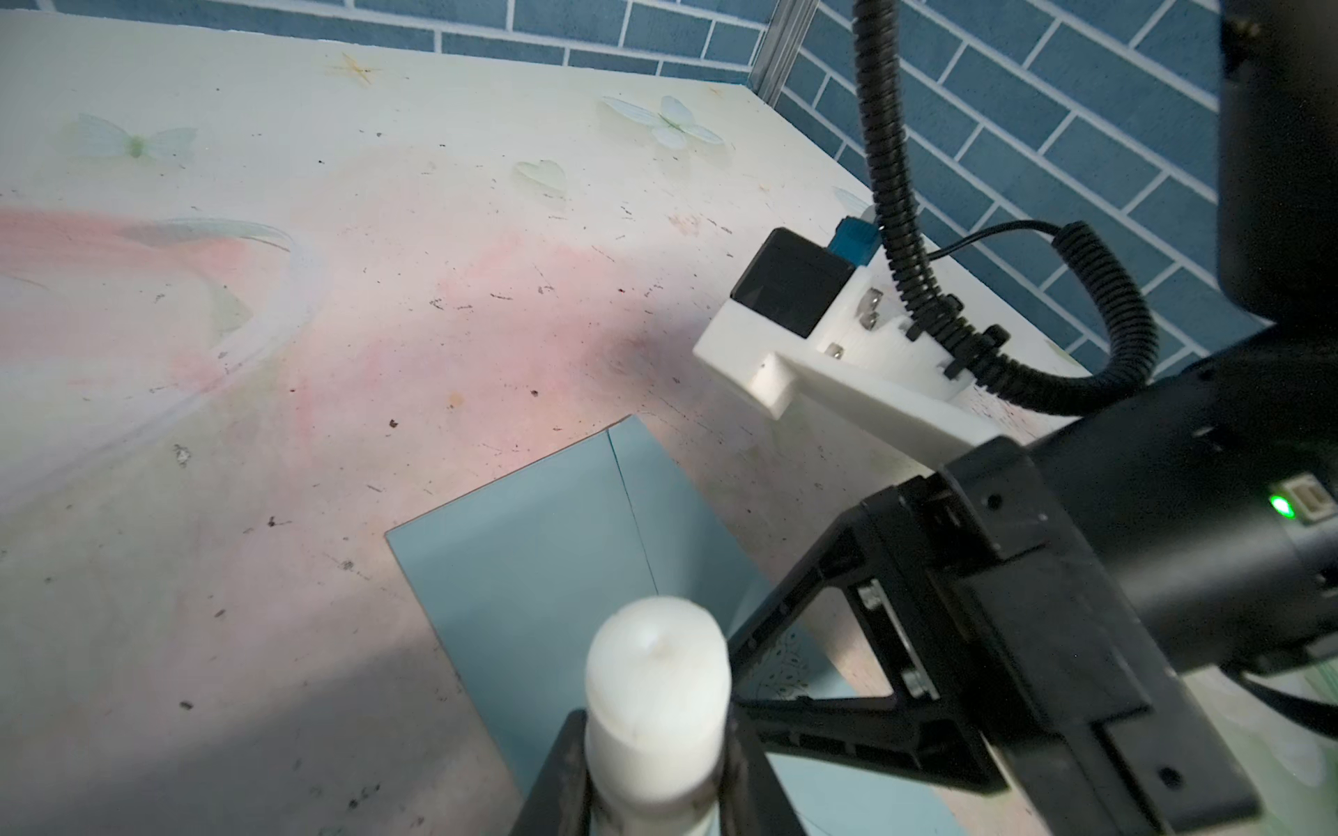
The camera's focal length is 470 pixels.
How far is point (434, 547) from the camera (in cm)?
16.0
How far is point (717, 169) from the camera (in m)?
0.416
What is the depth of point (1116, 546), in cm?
9.7
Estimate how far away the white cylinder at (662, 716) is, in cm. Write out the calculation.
Actual size ≈ 2.0 cm
Edge pixels: (588, 716), (725, 716)
Size in pixels = 725 - 588 = 137 px
Distance from the camera = focal length * actual size / size in pixels = 470 * 2.0 / 137 = 6.9 cm
